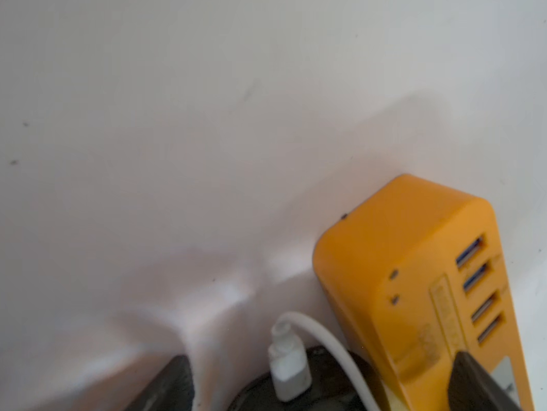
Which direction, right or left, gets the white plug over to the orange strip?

Right.

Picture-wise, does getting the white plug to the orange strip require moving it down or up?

Up.

